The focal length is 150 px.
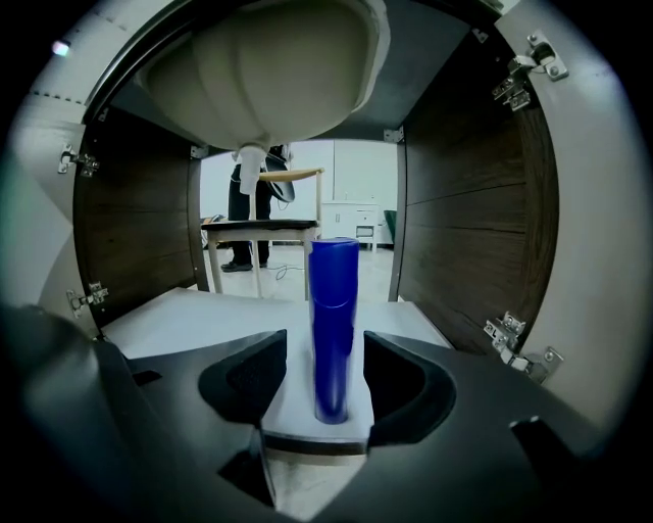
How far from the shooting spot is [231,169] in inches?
102.62

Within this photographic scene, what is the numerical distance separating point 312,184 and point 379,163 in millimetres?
1277

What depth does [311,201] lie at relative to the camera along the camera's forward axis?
2.664 m

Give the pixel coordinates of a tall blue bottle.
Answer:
(334, 328)

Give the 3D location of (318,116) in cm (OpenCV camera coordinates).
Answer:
(-1.4, -26.7, 22.7)

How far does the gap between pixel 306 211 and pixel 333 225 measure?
0.732 m

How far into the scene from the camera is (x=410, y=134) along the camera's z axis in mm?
316

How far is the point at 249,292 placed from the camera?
2.862 ft

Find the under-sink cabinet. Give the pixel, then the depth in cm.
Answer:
(194,317), 25.4 cm

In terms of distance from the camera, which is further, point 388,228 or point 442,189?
point 388,228

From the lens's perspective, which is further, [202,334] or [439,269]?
[439,269]

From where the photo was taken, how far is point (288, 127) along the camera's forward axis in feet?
0.769

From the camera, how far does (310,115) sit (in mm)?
221

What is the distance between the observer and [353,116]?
0.347 m

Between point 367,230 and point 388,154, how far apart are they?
63.24 inches

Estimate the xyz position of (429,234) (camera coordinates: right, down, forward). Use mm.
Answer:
(219, -53, 291)

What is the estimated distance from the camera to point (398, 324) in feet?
0.856

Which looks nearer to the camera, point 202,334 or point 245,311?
point 202,334

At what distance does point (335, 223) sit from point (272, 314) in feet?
6.778
